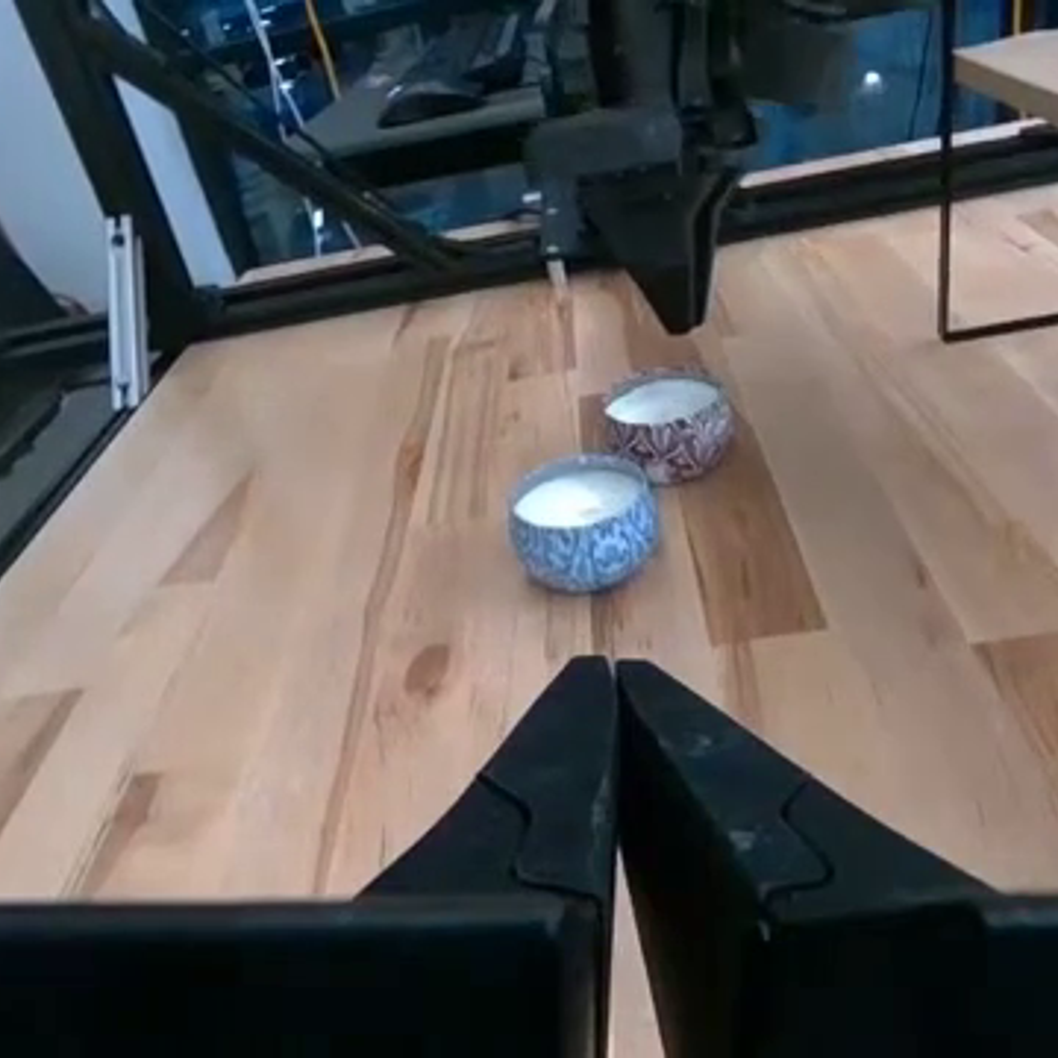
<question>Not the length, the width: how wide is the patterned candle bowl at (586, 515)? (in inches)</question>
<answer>2.4 inches</answer>
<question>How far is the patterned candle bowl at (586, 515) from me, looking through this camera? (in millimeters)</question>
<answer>392 millimeters</answer>
